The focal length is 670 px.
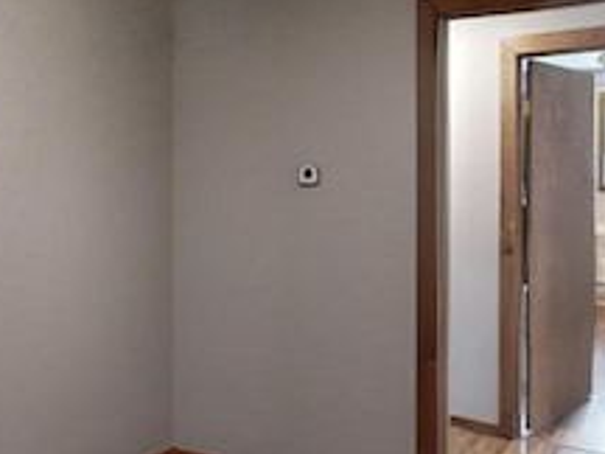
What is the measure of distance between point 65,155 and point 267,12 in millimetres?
1061

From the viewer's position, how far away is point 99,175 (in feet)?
9.87

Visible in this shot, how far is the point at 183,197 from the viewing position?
330cm

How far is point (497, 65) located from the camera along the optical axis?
3.59 meters

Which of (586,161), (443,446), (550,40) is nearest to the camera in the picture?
(443,446)

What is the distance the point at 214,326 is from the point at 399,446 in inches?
42.3

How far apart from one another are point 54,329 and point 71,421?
0.40 metres

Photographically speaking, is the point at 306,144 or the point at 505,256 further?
the point at 505,256

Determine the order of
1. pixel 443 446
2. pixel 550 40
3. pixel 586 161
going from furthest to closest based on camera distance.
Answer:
pixel 586 161, pixel 550 40, pixel 443 446

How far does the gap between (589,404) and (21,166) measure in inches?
138

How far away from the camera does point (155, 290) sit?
327cm

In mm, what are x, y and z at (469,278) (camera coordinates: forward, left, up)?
(3684, -960, -297)

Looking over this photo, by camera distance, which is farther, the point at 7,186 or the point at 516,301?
the point at 516,301

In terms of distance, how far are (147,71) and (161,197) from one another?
1.93ft

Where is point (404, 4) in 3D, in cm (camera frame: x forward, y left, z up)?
(261, -42, 87)

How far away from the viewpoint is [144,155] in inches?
126

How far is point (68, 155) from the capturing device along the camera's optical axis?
289 centimetres

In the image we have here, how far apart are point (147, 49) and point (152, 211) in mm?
753

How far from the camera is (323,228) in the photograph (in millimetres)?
2861

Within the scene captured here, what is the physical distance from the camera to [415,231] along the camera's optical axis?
8.54 ft

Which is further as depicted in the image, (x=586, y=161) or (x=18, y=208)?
(x=586, y=161)

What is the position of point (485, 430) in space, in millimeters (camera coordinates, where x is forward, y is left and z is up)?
(3596, -1038, -1136)

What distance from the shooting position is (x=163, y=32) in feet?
10.7
